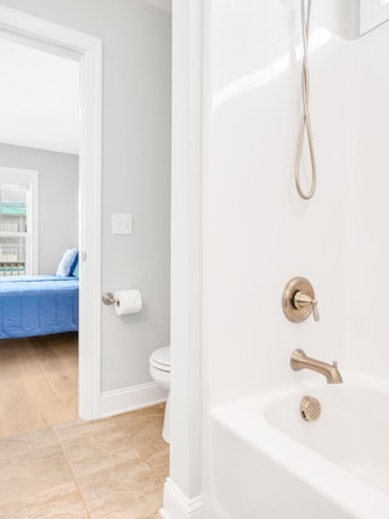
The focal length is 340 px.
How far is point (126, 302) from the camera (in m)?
1.891
